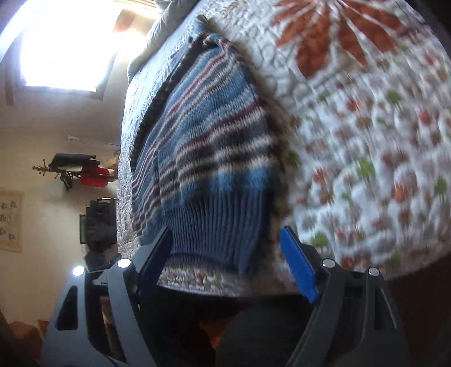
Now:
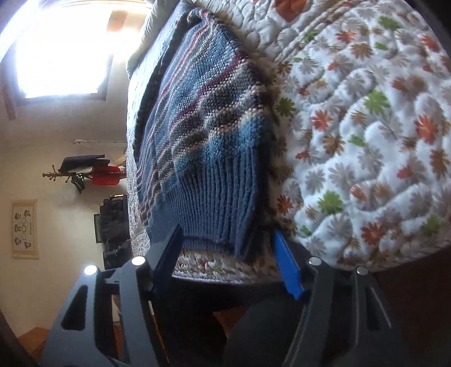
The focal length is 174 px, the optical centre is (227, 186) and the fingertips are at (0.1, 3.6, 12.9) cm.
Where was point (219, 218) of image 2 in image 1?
[224, 242]
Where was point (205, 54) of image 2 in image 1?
[221, 87]
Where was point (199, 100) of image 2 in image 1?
[211, 133]
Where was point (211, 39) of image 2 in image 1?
[229, 73]
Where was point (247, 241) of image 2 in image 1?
[249, 262]
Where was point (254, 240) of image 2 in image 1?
[254, 263]
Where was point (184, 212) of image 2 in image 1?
[186, 231]
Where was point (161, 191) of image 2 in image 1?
[162, 207]
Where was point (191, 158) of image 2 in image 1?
[200, 186]
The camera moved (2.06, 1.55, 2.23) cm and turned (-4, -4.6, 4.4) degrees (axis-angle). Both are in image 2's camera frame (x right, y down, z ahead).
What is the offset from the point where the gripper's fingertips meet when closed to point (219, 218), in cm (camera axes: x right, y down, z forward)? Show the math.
Same point in image 1: (224, 242)
Lens distortion: small
Corrected for the turn = (224, 242) rotated by (4, 4.6, -4.4) degrees = (242, 229)
Shift in x = 242 - 219 = 23 px
Pixels from centre = 242 - 227 = 15 px
Depth = (focal length × move right - pixels from centre × move ahead) / shift = (174 × 2.06 - 15 × 2.23) / 23 = (358.44 - 33.45) / 23 = 324.99 / 23 = 14.1 cm
Right of the camera = (x - centre x) × depth / focal length = (219 - 227) × 14.1 / 174 = -0.6 cm
Down from the camera = (y - centre y) × depth / focal length = (218 - 186) × 14.1 / 174 = 2.6 cm
From the fingertips = (right, down, depth) - fingertips = (-0.6, 2.6, 14.1) - (0.1, 3.6, 12.9) = (-0.7, -1.0, 1.2) cm
Would closing now pinch that exact spot? maybe
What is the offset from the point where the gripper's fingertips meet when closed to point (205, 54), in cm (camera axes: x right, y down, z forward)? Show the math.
Same point in image 1: (221, 87)
Lens distortion: too large to triangulate
Estimated depth ≈ 14.0 cm
Right of the camera ≈ -2.3 cm
Down from the camera ≈ -13.5 cm
From the fingertips = (right, down, depth) - fingertips = (-2.3, -13.5, 14.0) - (0.1, 3.6, 12.9) = (-2.4, -17.1, 1.1) cm
Would closing now pinch that exact spot? no
